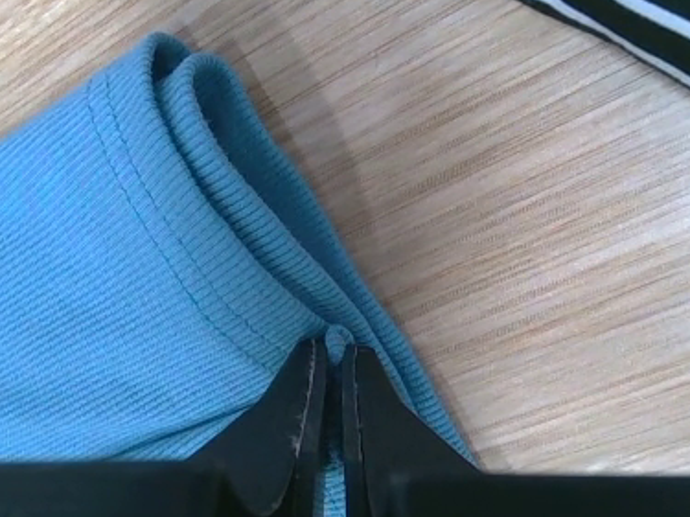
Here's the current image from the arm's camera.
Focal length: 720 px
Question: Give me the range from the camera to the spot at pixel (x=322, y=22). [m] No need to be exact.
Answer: About 0.14 m

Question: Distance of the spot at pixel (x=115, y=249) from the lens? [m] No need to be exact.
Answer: About 0.15 m

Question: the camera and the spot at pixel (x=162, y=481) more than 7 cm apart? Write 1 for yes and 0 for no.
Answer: 0

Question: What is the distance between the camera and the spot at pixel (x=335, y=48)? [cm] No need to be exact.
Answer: About 14 cm

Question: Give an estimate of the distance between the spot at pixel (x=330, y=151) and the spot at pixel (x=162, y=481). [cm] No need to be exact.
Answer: About 11 cm

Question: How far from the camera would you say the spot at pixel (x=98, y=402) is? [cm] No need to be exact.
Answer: About 17 cm

